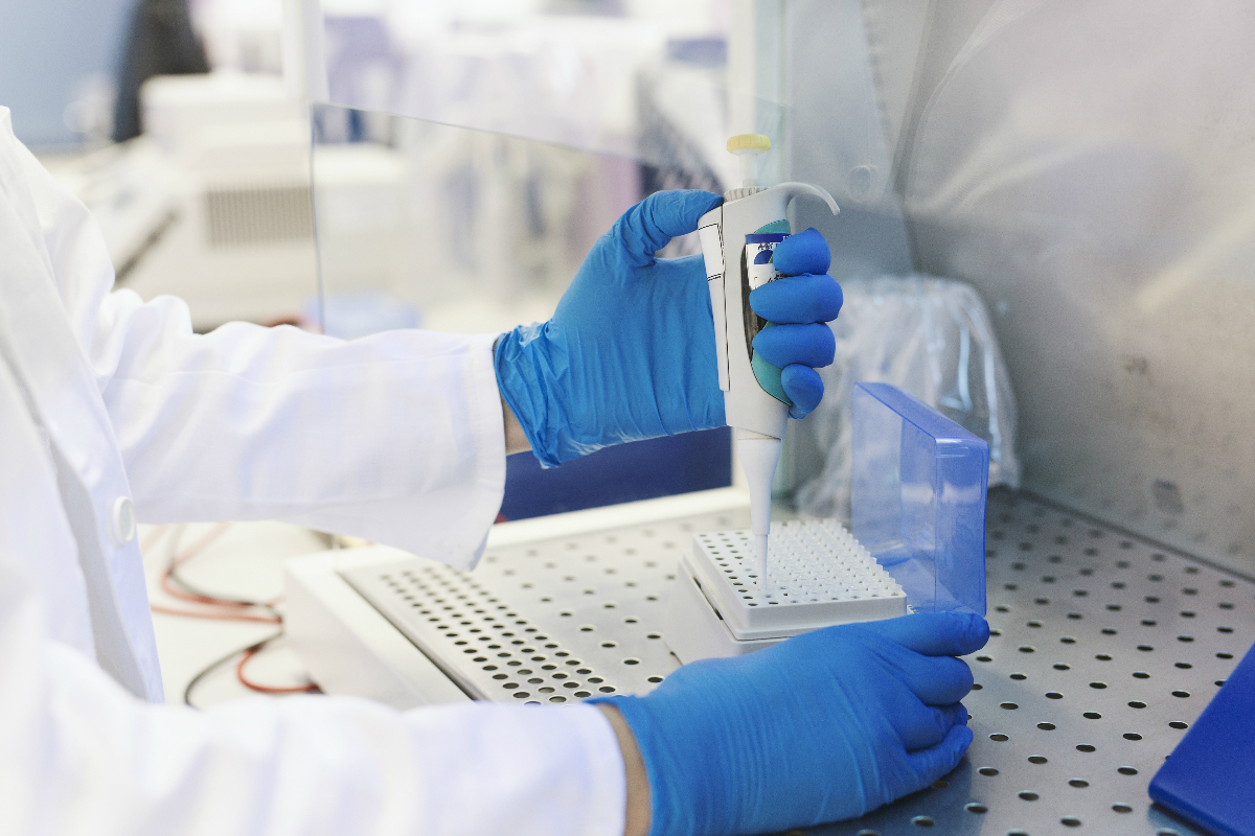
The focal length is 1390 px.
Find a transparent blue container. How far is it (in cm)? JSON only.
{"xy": [918, 498], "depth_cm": 73.0}
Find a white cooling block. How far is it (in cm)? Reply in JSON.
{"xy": [785, 596], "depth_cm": 71.1}
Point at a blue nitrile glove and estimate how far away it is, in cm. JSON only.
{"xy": [648, 340], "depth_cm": 85.4}
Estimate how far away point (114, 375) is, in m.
0.799
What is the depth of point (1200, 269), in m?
0.812
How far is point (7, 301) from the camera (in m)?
0.661
